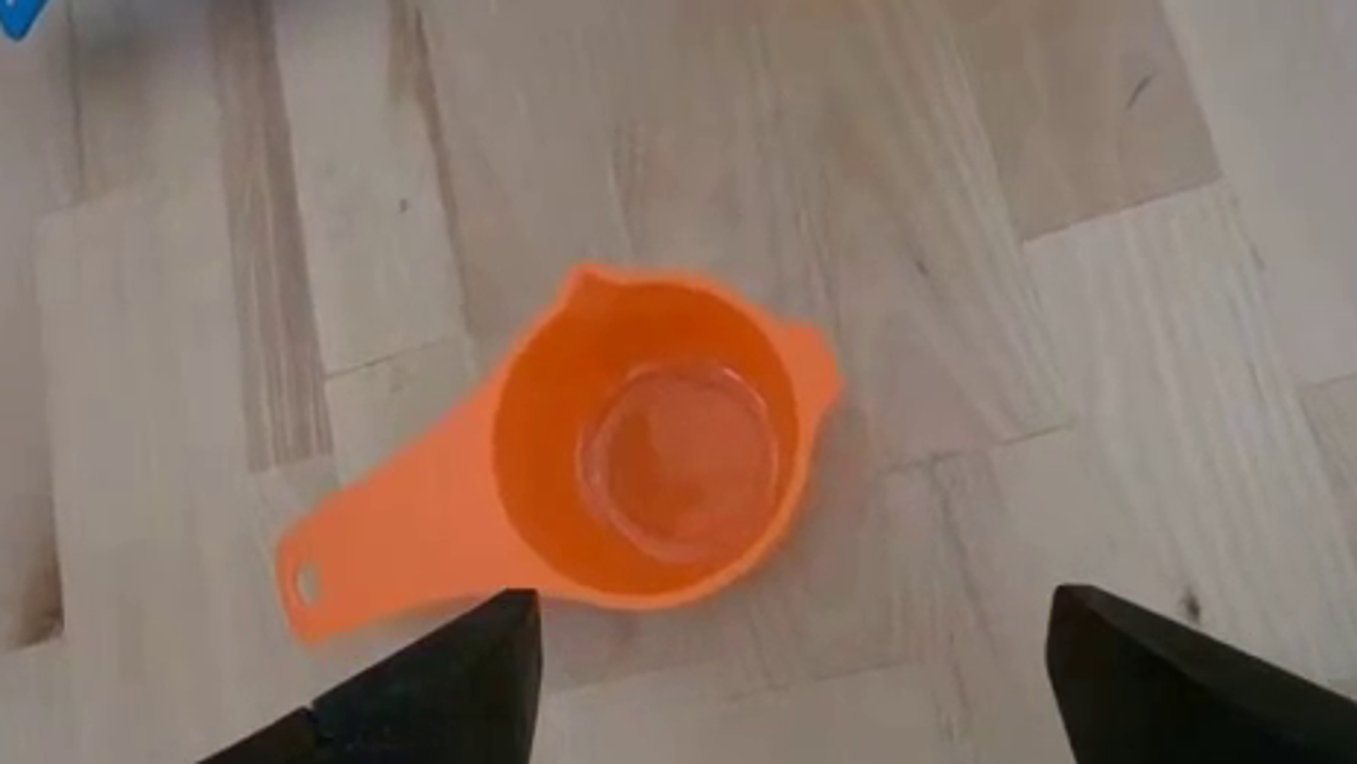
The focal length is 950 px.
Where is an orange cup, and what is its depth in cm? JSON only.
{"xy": [600, 487], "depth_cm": 23.6}
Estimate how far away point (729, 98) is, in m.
0.248
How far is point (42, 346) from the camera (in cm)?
28.8
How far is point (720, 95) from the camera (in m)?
0.249
